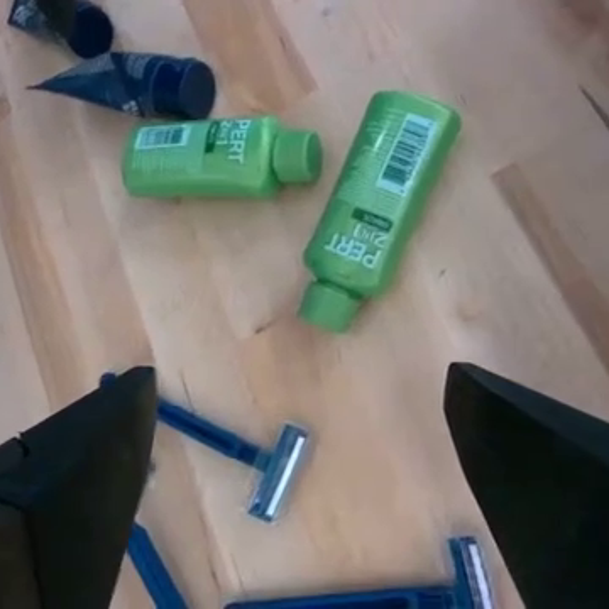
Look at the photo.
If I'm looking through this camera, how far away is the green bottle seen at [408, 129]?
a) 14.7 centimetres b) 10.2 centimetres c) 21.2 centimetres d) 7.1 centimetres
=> c
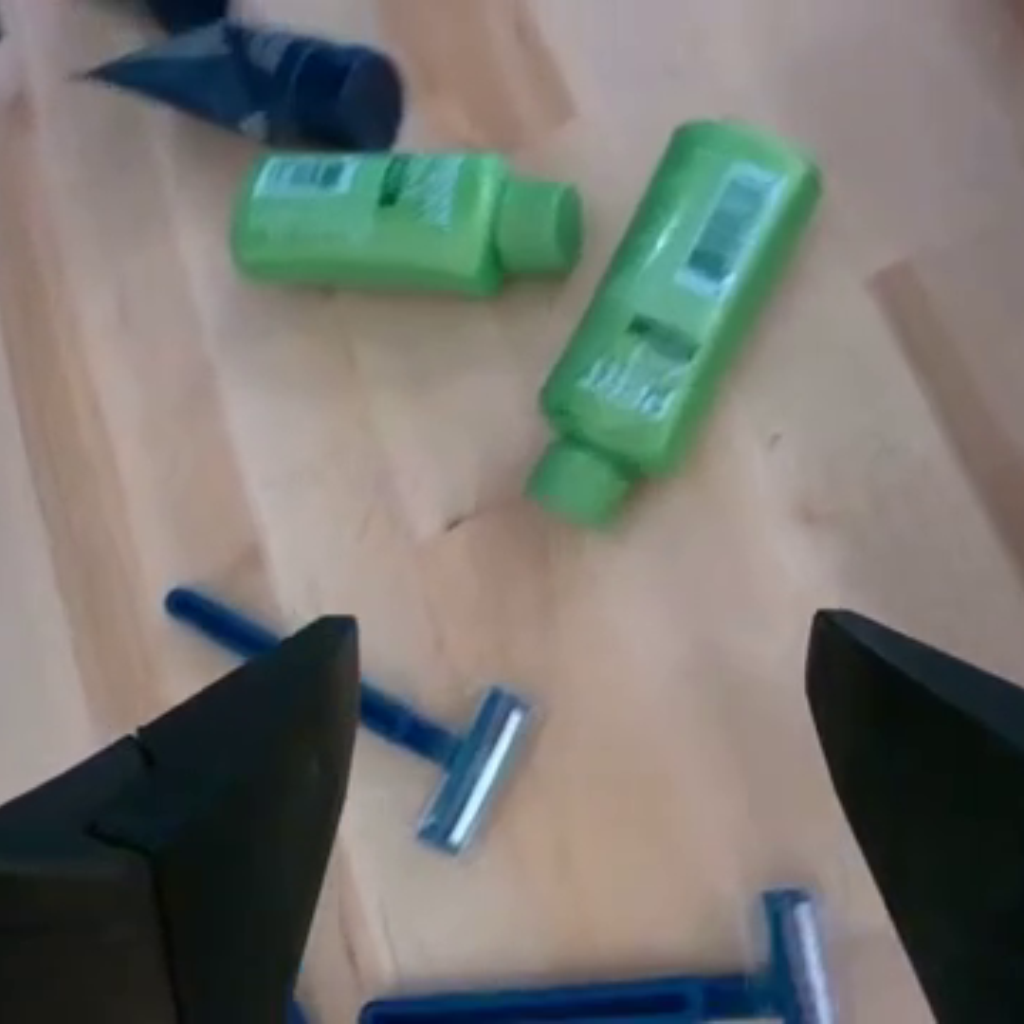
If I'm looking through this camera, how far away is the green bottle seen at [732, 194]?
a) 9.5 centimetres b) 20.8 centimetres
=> b
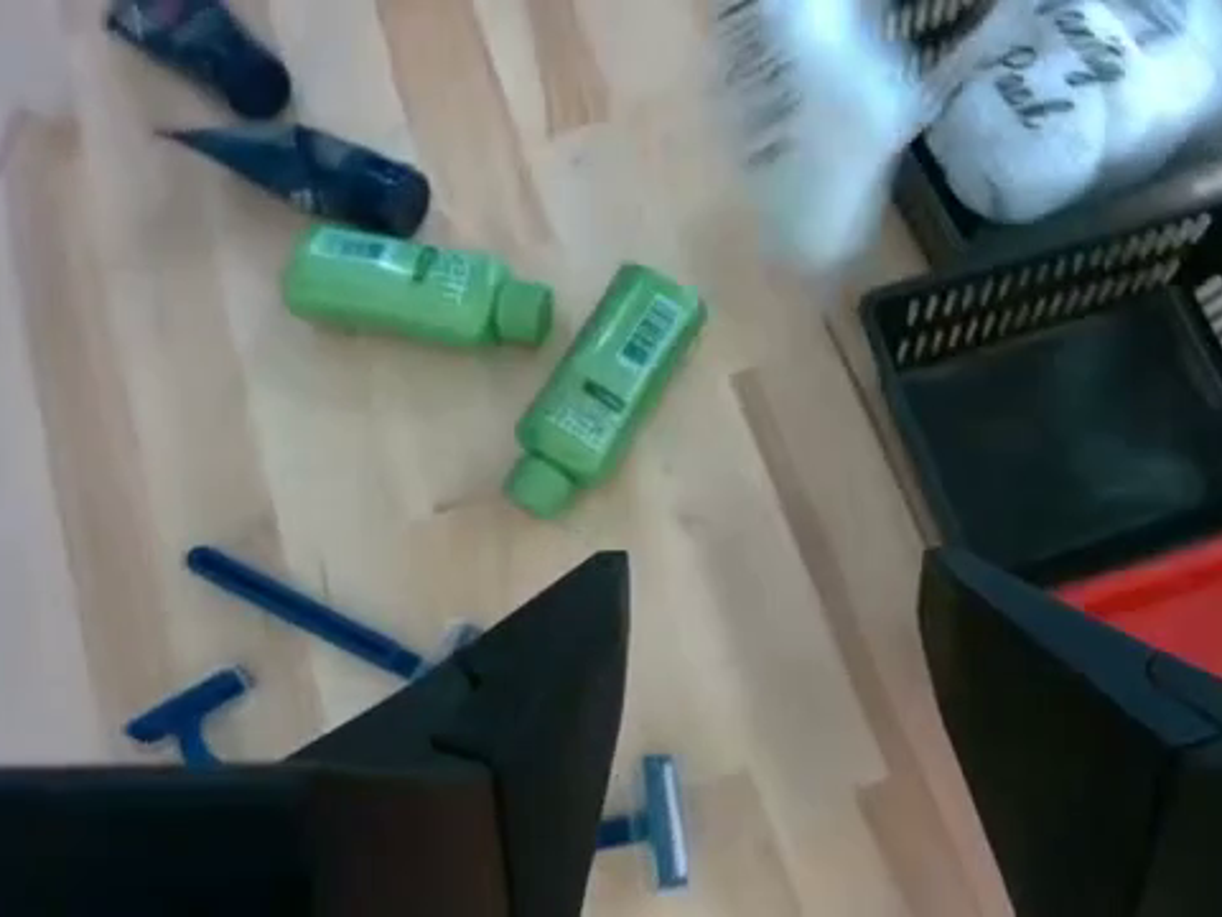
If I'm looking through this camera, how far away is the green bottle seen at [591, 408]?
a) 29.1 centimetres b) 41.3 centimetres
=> a
